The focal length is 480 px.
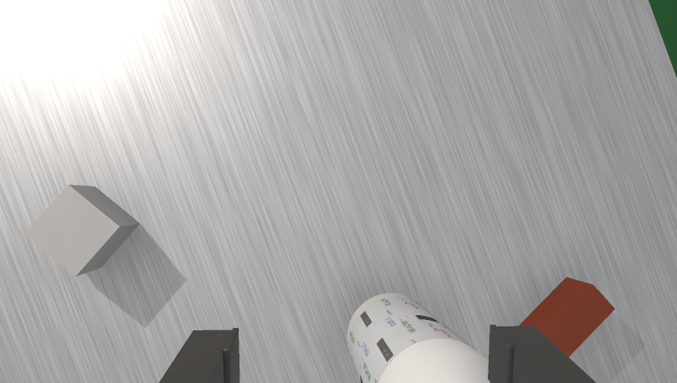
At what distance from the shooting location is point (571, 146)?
380 mm

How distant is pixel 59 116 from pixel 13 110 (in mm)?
32

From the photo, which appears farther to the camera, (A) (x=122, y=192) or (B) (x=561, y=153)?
(B) (x=561, y=153)

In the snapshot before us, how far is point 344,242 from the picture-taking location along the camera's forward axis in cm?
36.2

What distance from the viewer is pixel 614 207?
0.383 metres

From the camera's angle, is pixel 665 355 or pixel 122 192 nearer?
pixel 122 192

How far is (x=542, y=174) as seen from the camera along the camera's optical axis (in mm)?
378

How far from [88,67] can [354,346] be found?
0.895ft

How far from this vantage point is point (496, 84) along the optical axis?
0.376m

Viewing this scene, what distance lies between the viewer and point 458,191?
371 mm

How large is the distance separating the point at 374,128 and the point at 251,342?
0.184 meters

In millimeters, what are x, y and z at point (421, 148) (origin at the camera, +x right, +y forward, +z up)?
(64, 369, 33)

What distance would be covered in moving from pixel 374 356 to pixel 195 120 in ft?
0.687

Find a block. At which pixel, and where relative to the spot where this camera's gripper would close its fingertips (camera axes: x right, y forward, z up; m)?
[81, 229], offset (-0.171, 0.152, 0.027)

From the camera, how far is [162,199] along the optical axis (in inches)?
13.78

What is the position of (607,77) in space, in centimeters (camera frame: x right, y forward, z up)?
(21.5, 38.4, 9.1)

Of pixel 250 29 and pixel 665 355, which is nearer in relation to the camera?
pixel 250 29

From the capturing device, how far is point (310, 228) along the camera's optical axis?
360 mm
